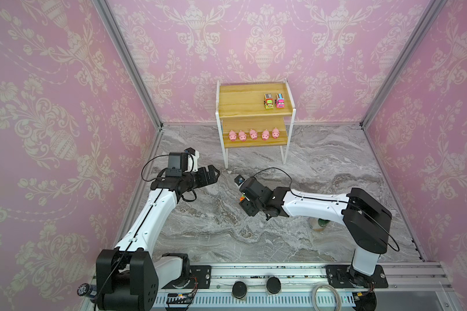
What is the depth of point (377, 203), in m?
0.50
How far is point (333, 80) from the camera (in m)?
1.05
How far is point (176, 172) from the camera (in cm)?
64.9
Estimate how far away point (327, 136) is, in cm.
118.5
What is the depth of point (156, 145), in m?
1.18
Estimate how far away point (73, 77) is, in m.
0.69
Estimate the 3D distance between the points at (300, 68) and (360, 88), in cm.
35.1
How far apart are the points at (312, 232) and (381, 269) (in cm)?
25.5
